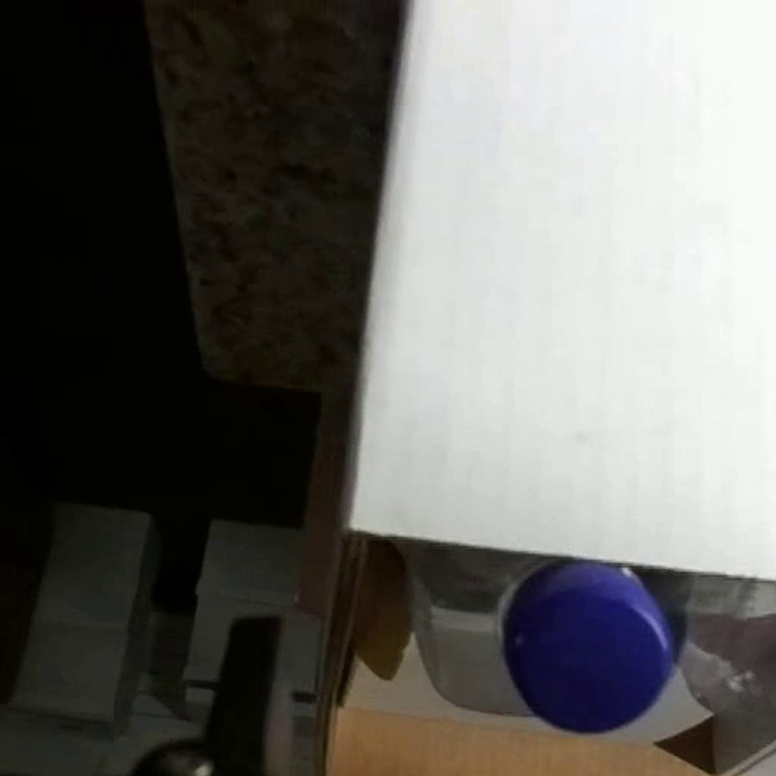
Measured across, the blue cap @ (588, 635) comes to 3 cm.
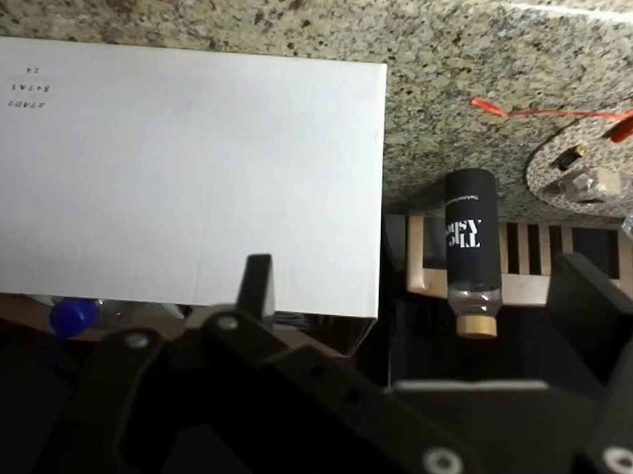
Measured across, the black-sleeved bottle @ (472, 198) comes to 7 cm.
